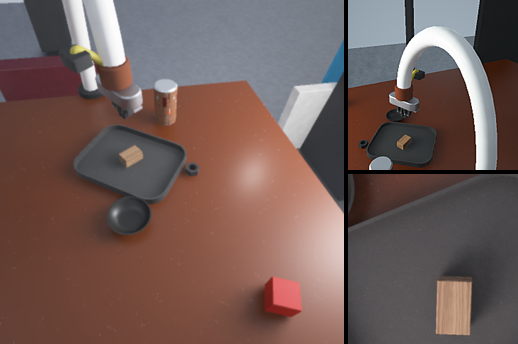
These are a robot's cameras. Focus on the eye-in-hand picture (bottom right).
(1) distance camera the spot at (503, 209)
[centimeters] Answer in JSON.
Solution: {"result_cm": 26.8}
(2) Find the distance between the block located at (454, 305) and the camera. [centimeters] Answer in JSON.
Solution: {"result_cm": 25.8}
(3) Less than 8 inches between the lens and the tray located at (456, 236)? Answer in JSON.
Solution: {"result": false}
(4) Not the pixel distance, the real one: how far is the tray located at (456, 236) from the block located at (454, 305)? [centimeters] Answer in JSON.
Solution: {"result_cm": 7.0}
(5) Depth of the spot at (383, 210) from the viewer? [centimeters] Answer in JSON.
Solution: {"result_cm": 28.8}
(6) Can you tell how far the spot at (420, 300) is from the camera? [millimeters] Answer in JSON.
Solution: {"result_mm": 289}
